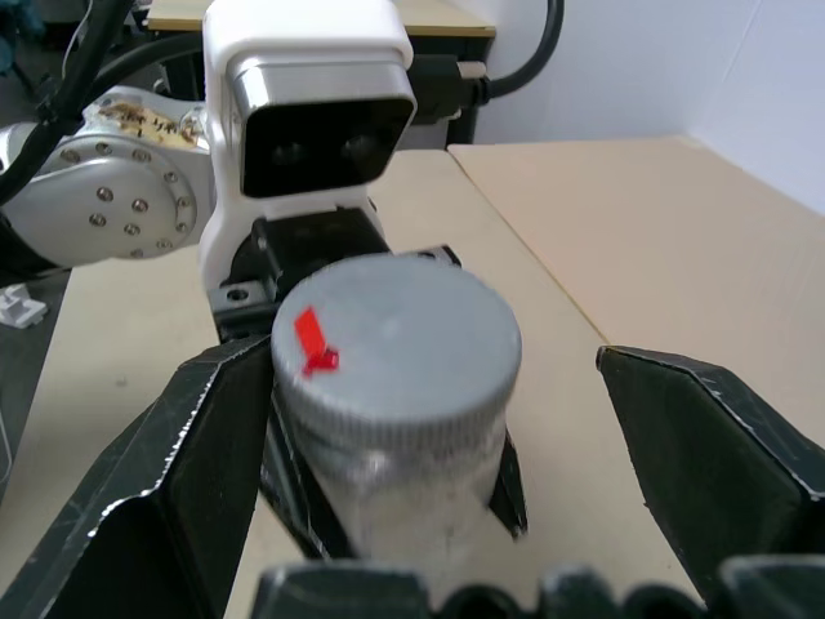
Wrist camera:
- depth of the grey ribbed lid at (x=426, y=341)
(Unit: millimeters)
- 92 mm
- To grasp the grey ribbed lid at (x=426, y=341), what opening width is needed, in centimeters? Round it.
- 4 cm
